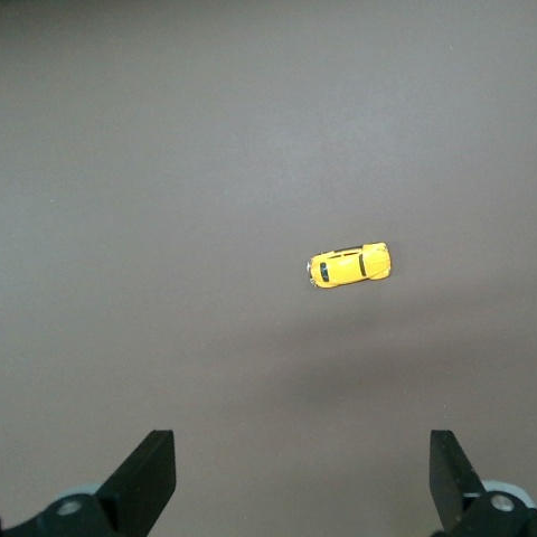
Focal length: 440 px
> Tell me the actual length of the yellow beetle car. In inches, please. Round it. Return JSON.
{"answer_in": 4}
> Let me know whether the yellow beetle car exceeds 3.9 in in width. Return JSON.
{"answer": false}
> Camera-to-yellow beetle car range? In inches, please. Round it. Return JSON.
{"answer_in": 22}
